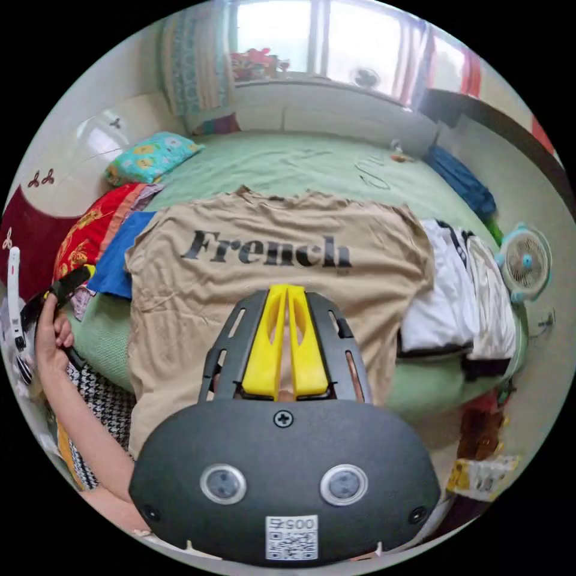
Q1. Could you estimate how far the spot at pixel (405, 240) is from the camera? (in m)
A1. 0.279 m.

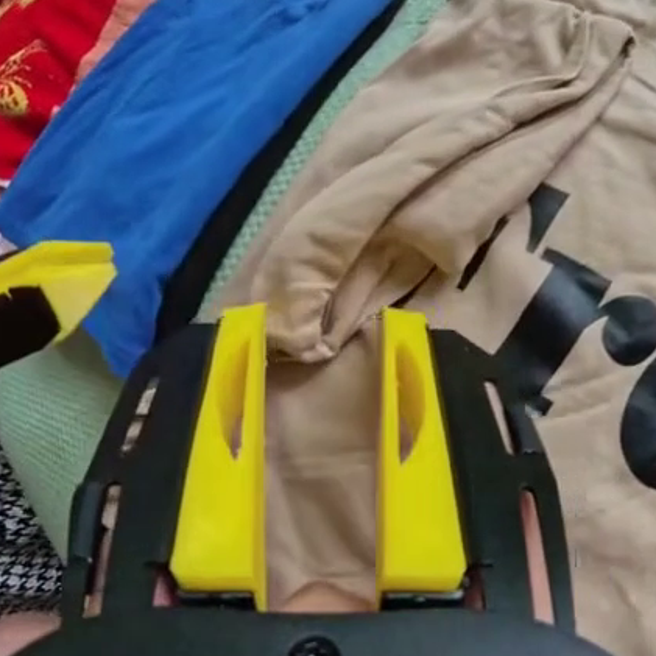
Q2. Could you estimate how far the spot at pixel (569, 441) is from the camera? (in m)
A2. 0.143 m.

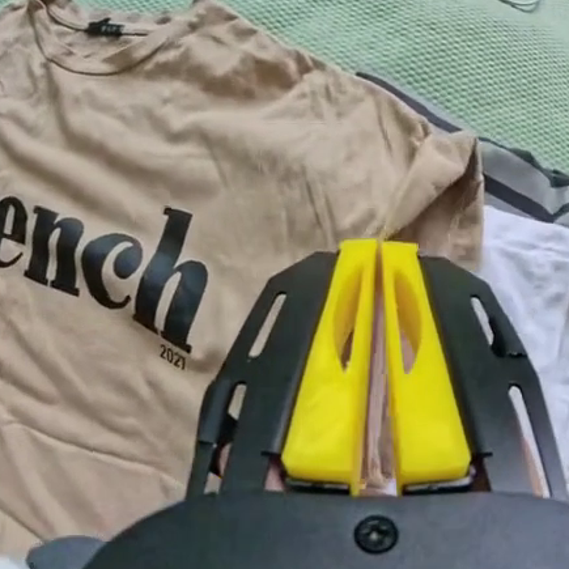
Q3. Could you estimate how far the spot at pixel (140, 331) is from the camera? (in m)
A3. 0.277 m.

